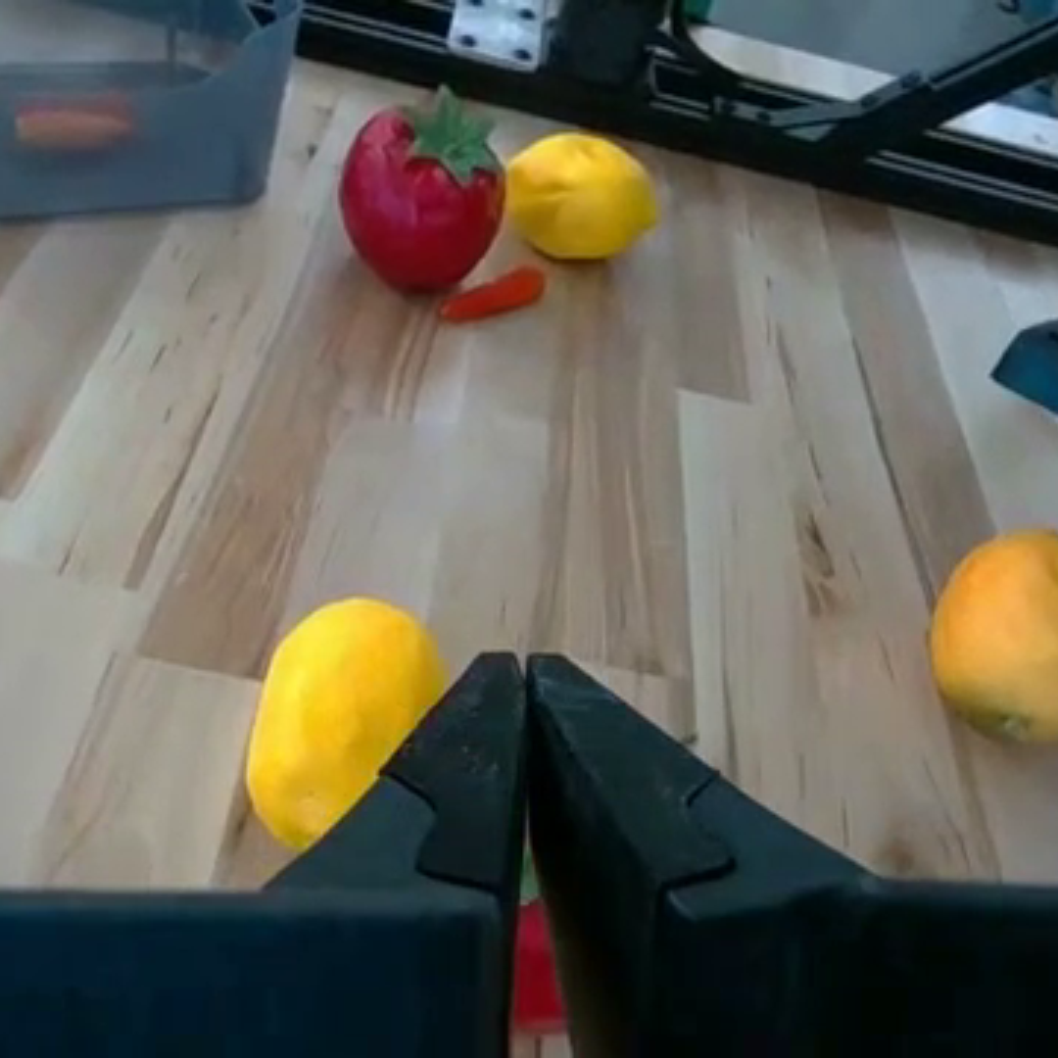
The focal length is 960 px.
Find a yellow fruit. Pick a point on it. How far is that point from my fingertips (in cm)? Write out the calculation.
Where the fingertips would meet: at (532, 703), depth: about 11.0 cm
Yellow fruit: at (339, 718), depth: about 22.5 cm
Forward = object depth - fingertip depth = 22.5 - 11.0 = 11.5 cm
Right of the fingertips: about -3.5 cm
Down from the fingertips: about 2.4 cm
Distance = sqrt(forward^2 + right^2 + down^2) = sqrt(11.5^2 + (-3.5)^2 + 2.4^2) = 12.3 cm
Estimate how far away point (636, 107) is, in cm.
50.9
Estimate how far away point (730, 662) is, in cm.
31.2
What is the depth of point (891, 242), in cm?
50.4
